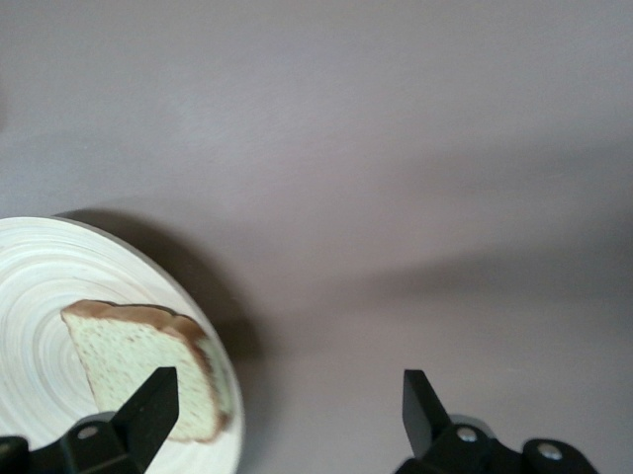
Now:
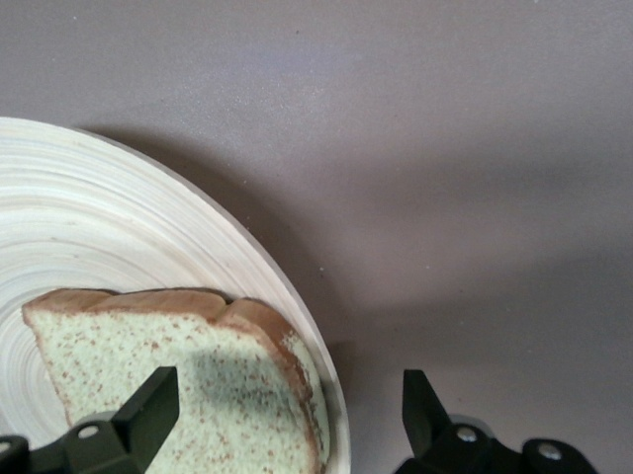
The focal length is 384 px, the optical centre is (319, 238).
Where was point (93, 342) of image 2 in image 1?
[99, 334]
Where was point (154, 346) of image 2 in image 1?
[131, 340]
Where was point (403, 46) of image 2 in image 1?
[266, 170]
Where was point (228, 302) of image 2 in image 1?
[174, 316]
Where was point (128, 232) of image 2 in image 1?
[115, 274]
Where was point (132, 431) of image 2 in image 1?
on the gripper
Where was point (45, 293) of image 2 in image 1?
[74, 302]
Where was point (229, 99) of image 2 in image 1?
[172, 195]
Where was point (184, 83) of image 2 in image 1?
[146, 184]
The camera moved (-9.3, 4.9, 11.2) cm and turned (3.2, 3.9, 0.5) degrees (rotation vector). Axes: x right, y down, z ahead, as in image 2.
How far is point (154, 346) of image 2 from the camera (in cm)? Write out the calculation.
Same point in image 1: (131, 340)
Lens distortion: small
Without the rotation = (131, 340) rotated by (-3.2, -3.9, -0.5) degrees = (95, 369)
Parallax in x = 95 - 154 = -59 px
Pixels from centre = 95 - 319 = -224 px
Depth = (focal length * move right - pixels from centre * move ahead) / parallax = (384 * (-9.3) - (-224) * 11.2) / (-59) = (-3571.2 - (-2508.8)) / (-59) = -1062.4 / (-59) = 18.0 cm
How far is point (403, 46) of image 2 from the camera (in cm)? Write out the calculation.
Same point in image 1: (266, 170)
Lens distortion: small
Without the rotation = (266, 170) rotated by (-3.2, -3.9, -0.5) degrees = (239, 192)
Parallax in x = 239 - 403 = -164 px
Pixels from centre = 239 - 319 = -80 px
Depth = (focal length * move right - pixels from centre * move ahead) / parallax = (384 * (-9.3) - (-80) * 11.2) / (-164) = (-3571.2 - (-896)) / (-164) = -2675.2 / (-164) = 16.3 cm
